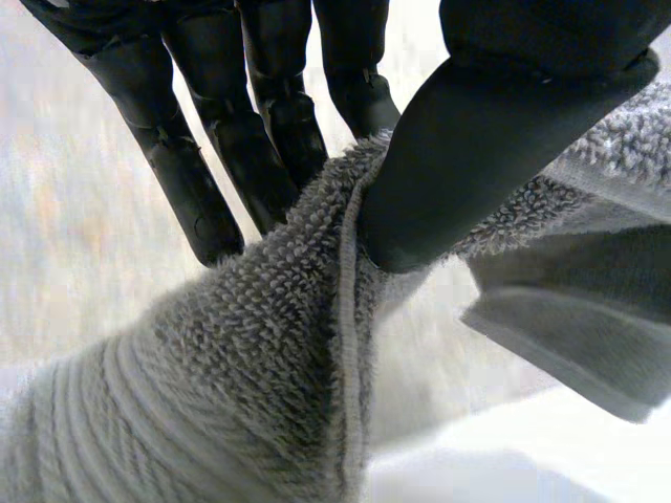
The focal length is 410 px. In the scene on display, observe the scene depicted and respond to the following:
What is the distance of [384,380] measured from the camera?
0.678 m

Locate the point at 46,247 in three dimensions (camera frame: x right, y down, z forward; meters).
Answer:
(-0.377, -0.009, 0.531)

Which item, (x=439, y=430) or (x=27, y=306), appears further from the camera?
(x=439, y=430)

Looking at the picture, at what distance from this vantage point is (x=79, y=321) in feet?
1.763

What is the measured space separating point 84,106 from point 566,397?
36.28 inches

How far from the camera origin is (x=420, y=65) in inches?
29.44

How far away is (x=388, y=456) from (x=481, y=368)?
0.792 feet

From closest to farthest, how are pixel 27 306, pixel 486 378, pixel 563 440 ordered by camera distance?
pixel 27 306, pixel 563 440, pixel 486 378

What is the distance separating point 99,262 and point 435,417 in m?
0.580

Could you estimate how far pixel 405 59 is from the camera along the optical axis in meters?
0.741

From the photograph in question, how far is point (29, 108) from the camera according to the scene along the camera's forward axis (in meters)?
0.535

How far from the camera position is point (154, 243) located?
0.575 m

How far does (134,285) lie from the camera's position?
0.563 meters

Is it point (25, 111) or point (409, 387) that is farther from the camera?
point (409, 387)

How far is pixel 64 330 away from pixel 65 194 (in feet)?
0.590

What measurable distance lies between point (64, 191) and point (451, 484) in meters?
0.646

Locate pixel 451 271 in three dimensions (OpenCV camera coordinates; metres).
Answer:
(0.206, 0.030, 0.739)

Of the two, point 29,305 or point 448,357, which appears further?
point 448,357

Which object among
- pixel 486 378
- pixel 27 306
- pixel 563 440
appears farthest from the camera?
pixel 486 378

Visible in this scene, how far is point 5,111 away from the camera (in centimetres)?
52.5

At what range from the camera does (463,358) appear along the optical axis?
0.734 m

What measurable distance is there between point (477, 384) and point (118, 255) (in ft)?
2.051

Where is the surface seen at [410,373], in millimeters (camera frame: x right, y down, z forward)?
(125, 201, 696)
